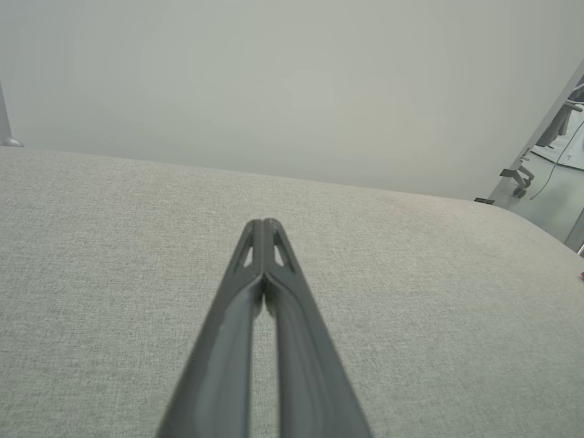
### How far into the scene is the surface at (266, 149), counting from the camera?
67.1 cm

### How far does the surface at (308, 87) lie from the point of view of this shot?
60.6 cm

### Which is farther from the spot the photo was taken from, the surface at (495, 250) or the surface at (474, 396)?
the surface at (495, 250)

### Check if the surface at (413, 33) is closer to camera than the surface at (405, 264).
no

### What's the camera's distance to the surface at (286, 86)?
59.7 cm

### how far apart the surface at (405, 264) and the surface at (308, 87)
42.0 cm

